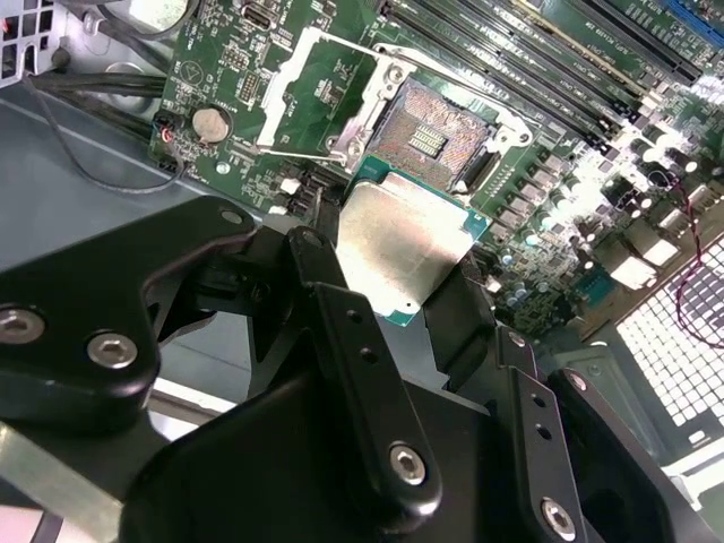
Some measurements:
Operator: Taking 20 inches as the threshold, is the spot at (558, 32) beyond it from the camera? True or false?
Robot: False
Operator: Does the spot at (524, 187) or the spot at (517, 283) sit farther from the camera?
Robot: spot at (517, 283)
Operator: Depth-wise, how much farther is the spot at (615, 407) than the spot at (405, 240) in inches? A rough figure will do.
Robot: 4
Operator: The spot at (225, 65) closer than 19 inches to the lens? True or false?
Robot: True
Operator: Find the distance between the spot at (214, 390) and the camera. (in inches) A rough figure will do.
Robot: 7
